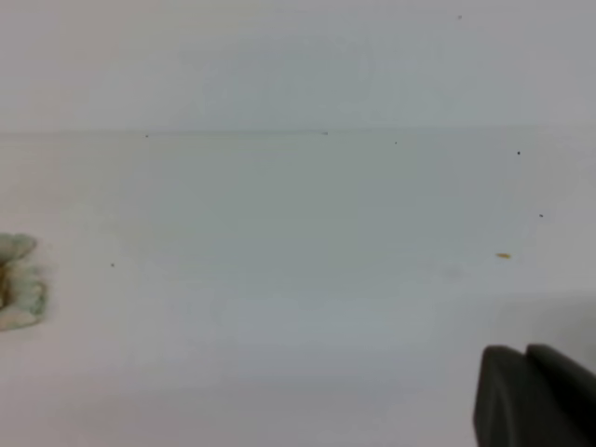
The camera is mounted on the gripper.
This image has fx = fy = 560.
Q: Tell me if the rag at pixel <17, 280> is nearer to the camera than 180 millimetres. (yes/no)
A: no
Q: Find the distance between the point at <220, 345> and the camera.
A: 355 millimetres
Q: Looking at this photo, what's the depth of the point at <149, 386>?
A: 327 millimetres
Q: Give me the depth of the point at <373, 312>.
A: 390 millimetres
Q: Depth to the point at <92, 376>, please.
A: 329 millimetres
